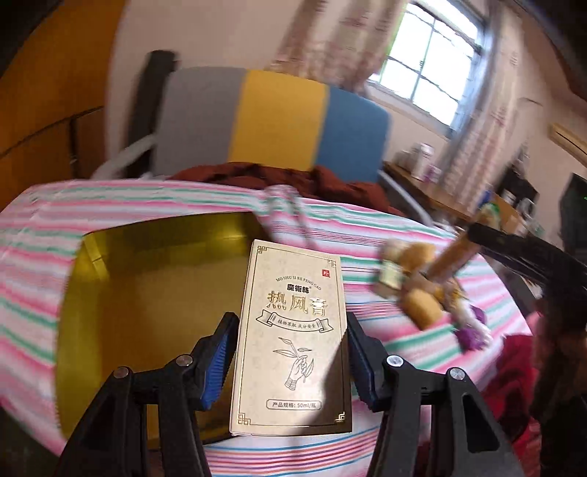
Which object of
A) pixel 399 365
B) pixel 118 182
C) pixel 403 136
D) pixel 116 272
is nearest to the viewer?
pixel 399 365

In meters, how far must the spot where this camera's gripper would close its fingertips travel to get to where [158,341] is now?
0.171

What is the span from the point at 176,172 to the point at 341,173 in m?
0.785

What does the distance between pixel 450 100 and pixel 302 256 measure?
6.825ft

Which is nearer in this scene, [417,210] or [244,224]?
[244,224]

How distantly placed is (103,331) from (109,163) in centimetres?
65.9

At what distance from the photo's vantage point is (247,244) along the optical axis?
35.8 cm

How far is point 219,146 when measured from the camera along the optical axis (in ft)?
2.880

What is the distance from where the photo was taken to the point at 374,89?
104.9cm

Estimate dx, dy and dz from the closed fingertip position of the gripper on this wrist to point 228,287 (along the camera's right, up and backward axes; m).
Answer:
(-0.078, -0.006, -0.158)

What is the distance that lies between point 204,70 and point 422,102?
1.451 metres

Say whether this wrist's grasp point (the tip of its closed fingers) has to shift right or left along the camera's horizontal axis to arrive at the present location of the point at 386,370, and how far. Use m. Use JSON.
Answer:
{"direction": "right", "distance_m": 0.038}

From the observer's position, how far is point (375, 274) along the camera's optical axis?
0.392m

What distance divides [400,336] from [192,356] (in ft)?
1.007

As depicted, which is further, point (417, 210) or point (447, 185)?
point (447, 185)

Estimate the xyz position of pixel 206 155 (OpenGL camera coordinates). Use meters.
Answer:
(-0.364, 0.449, -0.890)

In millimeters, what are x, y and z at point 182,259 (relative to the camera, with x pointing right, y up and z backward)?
(-154, -4, -304)

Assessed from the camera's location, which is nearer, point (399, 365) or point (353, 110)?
point (399, 365)

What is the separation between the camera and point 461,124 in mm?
1124

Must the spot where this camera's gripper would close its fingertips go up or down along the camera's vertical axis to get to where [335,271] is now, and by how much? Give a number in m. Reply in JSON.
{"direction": "up", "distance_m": 0.026}

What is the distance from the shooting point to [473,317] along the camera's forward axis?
31.3cm

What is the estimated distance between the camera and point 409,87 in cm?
107.8

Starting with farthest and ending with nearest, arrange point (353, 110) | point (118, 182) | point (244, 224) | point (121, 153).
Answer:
point (353, 110)
point (121, 153)
point (118, 182)
point (244, 224)

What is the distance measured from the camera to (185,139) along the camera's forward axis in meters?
0.837

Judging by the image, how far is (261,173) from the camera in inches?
27.89

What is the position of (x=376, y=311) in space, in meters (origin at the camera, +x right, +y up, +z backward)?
(0.135, -0.084, -0.320)

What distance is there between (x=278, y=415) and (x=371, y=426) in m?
0.187
